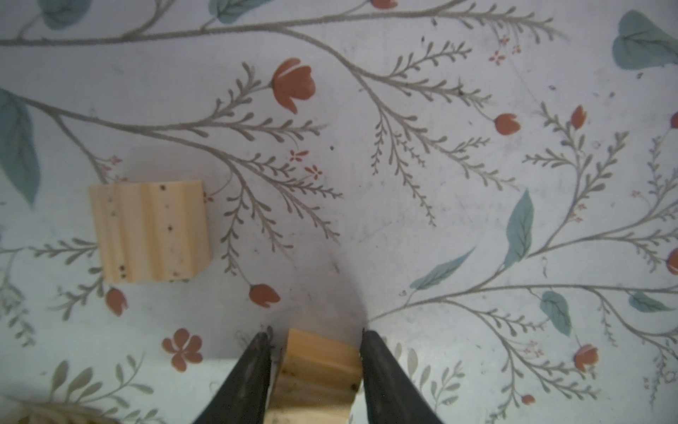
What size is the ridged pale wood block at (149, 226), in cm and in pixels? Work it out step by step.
Actual size ≈ 3.0 cm
Edge pixels: (145, 183), (155, 280)
Size in the image = √((155 − 145)² + (280 − 183)²) = 98 px
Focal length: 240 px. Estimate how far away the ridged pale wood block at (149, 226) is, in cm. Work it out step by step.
Distance = focal length × actual size ÷ size in the image = 240 × 3.0 ÷ 98 = 7.3 cm
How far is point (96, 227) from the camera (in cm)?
7.4
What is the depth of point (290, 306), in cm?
9.6
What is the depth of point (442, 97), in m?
0.087
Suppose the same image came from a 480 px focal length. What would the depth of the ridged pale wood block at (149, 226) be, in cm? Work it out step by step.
Distance = focal length × actual size ÷ size in the image = 480 × 3.0 ÷ 98 = 14.7 cm
